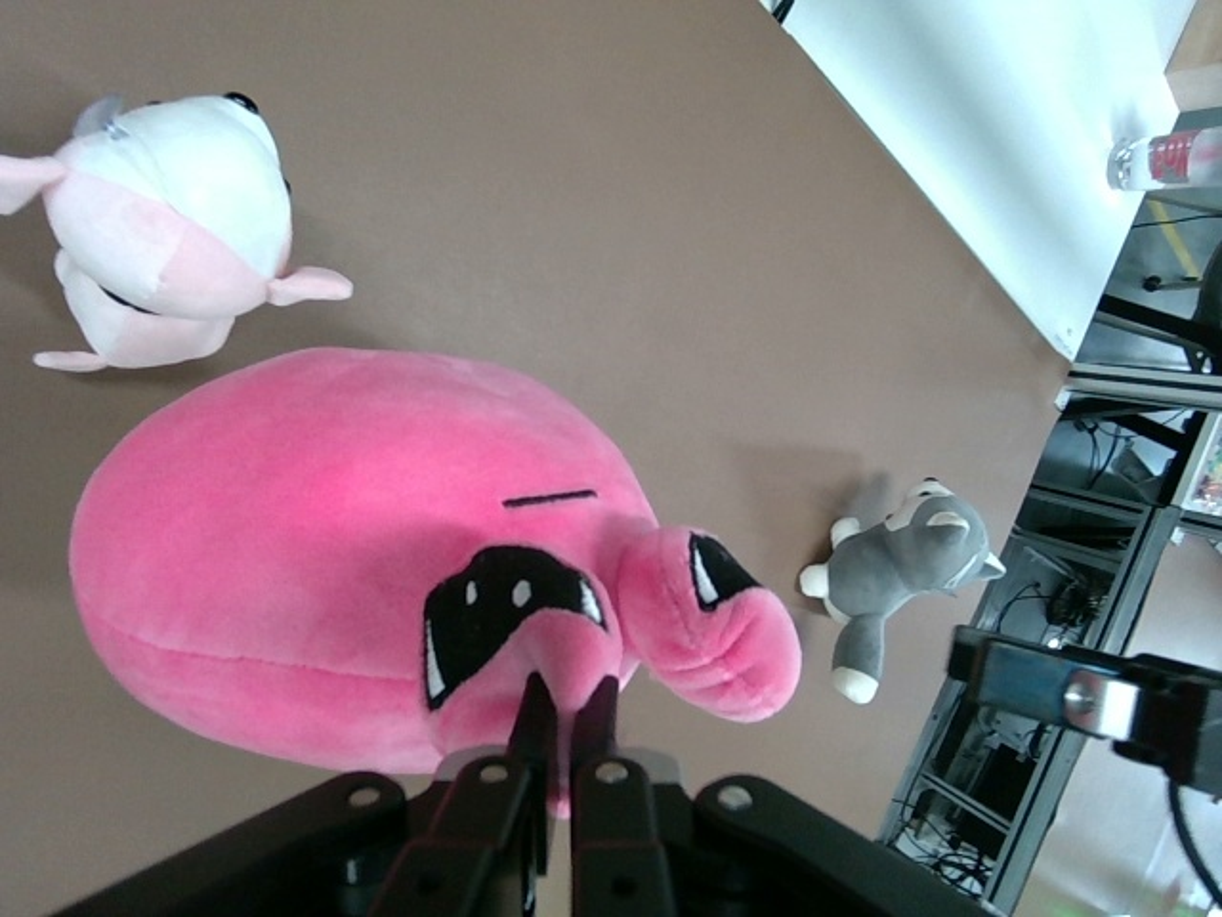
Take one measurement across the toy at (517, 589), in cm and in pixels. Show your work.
Real size ~ 19.0 cm
Opposite edges: (81, 498), (799, 649)
Apparent size = sqrt((799 - 81)**2 + (649 - 498)**2) = 734 px
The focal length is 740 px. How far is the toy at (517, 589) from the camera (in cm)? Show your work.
Depth = focal length * real size / apparent size = 740 * 19.0 / 734 = 19.2 cm
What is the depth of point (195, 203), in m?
0.33
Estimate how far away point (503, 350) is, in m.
0.61
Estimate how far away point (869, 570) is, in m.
0.84
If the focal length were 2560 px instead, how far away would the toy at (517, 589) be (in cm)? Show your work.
Depth = focal length * real size / apparent size = 2560 * 19.0 / 734 = 66.3 cm
